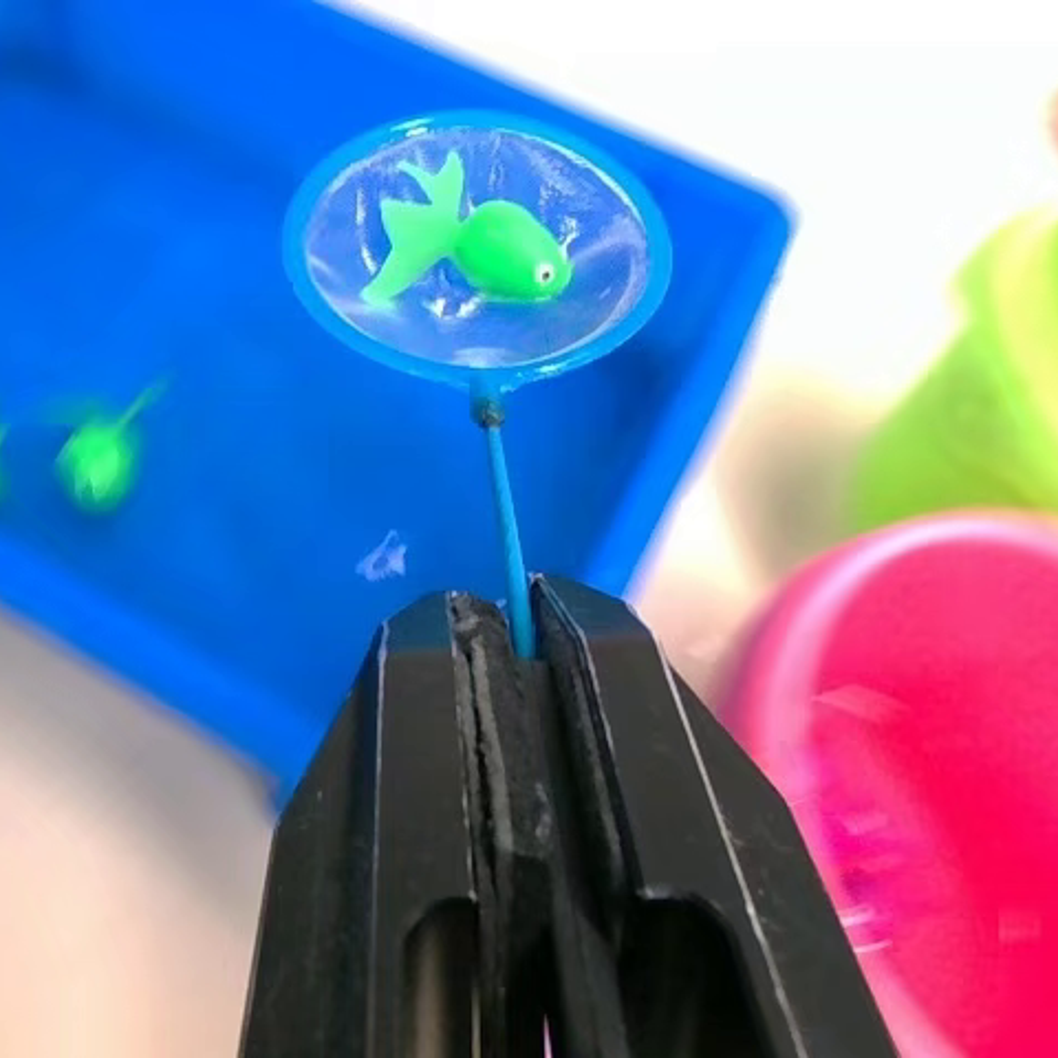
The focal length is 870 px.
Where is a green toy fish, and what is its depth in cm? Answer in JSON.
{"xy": [98, 457], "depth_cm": 22.3}
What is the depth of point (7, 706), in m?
0.215
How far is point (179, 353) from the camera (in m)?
0.253
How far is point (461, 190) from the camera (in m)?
0.186
